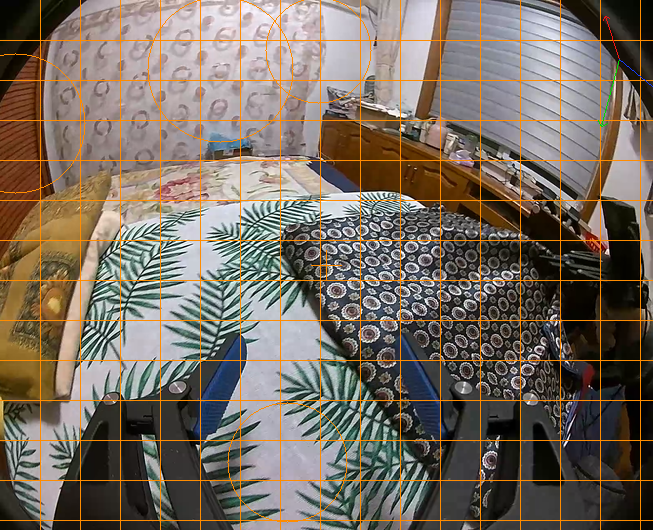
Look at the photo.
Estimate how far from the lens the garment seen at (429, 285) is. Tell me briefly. It's about 225 mm away.
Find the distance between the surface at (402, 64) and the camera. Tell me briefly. The depth is 1503 mm.
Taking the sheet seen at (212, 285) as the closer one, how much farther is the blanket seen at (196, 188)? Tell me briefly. The gap is 709 mm.
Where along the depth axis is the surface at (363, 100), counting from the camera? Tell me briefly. Looks like 1667 mm.
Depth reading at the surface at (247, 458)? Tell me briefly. Approximately 117 mm.
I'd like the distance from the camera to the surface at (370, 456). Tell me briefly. Estimated at 129 mm.
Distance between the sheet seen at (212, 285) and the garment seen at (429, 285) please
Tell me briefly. I'd say 203 mm.
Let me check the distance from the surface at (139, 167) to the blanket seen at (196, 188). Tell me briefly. About 1122 mm apart.
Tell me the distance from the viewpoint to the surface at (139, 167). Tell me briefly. 1449 mm, roughly.
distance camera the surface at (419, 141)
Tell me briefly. 1591 mm from the camera.
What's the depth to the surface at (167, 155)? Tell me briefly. Depth: 1526 mm.
